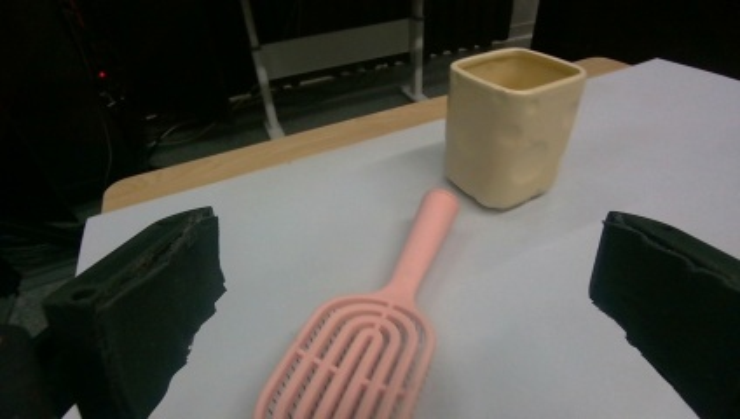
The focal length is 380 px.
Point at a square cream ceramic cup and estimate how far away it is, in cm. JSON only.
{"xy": [500, 156], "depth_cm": 29.0}
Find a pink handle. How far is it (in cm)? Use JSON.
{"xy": [435, 213], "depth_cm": 28.3}
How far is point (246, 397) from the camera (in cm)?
21.7
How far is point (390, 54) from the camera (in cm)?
180.5
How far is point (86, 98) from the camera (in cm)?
116.9
